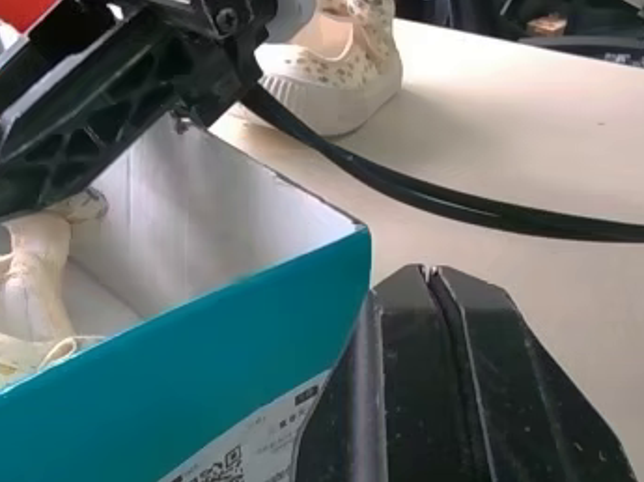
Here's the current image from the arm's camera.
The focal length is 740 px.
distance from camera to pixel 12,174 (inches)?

7.6

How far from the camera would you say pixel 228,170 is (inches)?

8.3

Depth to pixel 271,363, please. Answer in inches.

7.0

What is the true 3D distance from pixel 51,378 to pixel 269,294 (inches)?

2.0

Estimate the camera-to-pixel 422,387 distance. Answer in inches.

2.6

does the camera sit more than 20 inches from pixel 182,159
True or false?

False.

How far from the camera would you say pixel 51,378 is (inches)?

5.3

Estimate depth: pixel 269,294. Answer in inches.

6.6

